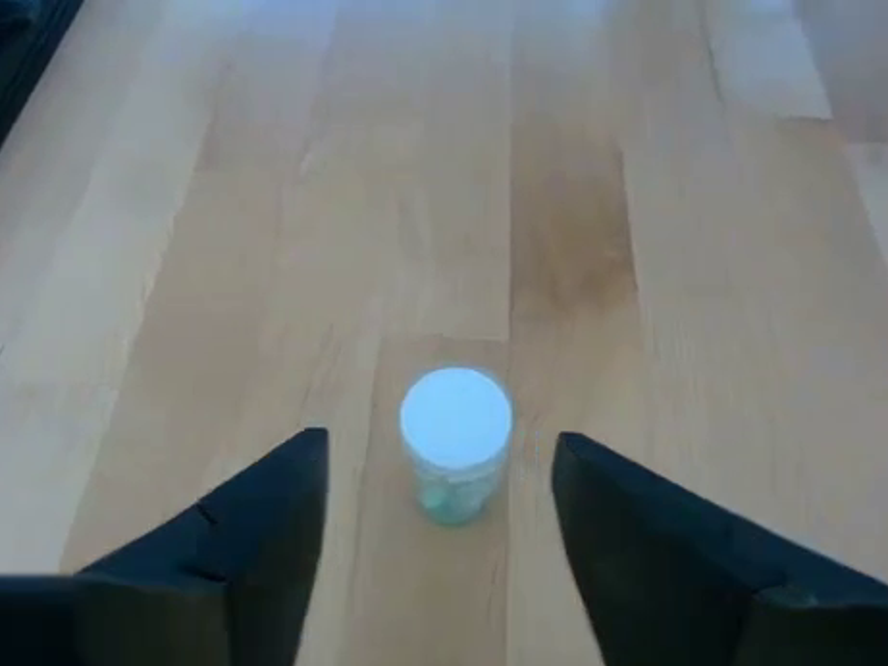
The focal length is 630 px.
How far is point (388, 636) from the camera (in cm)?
18.2
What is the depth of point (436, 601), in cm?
18.6
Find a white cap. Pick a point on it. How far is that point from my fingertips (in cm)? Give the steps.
Where the fingertips would meet: at (444, 461), depth ≈ 11.0 cm
White cap: at (455, 412), depth ≈ 15.0 cm
Forward = object depth - fingertip depth = 15.0 - 11.0 = 4.0 cm
Right of the fingertips ≈ 0.6 cm
Down from the fingertips ≈ -0.4 cm
Total distance = √(forward² + right² + down²) = √(4.0² + 0.6² + (-0.4)²) = 4.1 cm
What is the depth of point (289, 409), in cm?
22.0
